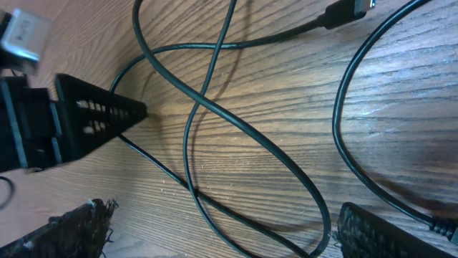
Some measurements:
(1) Please tell me how far I should go up or down in the end effector's frame to center on the silver connector near 24,38.
Solution: Up by 60 millimeters.
(2) Suppose you drive the end effector forward by 55 millimeters. Would you still come up short of the silver connector near 24,38? (Y/N)
Solution: Y.
(3) The silver connector near 24,38 - right of the hand or not? (Y/N)
Solution: N.
